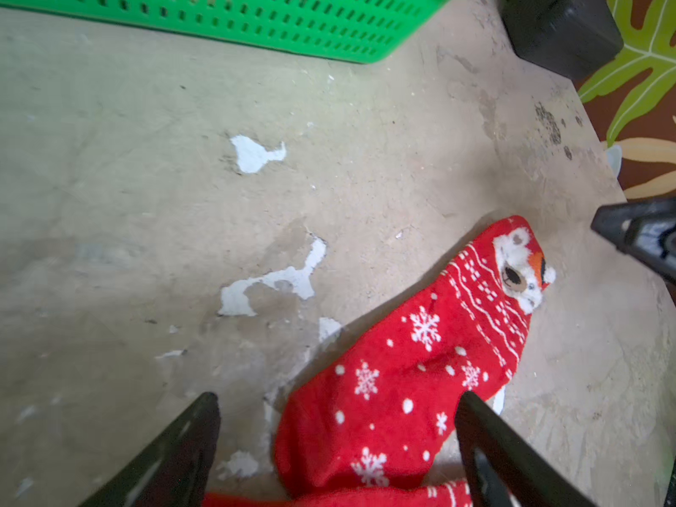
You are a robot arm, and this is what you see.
Query: Is the sock near [366, 426] to the right or left of the gripper in the image?
Result: Right.
Query: Compared to the basket near [355, 30], which way vertically is the sock near [366, 426] in the image, down or up?
Result: Down.
Query: Picture the gripper moving 10 centimetres forward the way it points: would its fingertips end up short of the basket near [355, 30]? (yes/no)
Result: Yes.
